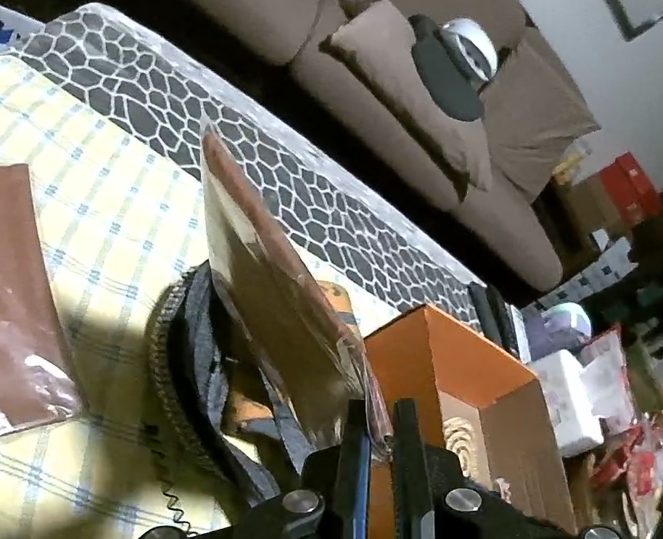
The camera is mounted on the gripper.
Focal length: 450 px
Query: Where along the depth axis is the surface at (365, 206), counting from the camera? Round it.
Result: approx. 24 inches
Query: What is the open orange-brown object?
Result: A cardboard box.
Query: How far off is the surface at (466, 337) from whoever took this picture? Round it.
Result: approx. 16 inches
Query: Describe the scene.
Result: A gripper holds a flat brown item in clear plastic above an open dark pouch, on a yellow and blue checked cloth. A similar brown packet lies to the left, and an open orange-brown box is to the right. Behind them are a grey mat with a white pebble pattern, a brown sofa with cushions, and a cluttered pile of boxes and bags.
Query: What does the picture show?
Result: A gripper holding a plastic-wrapped brown item over an open dark pouch on a checked cloth, with a brown sofa in the background.
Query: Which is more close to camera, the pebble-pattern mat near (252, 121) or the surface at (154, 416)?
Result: the surface at (154, 416)
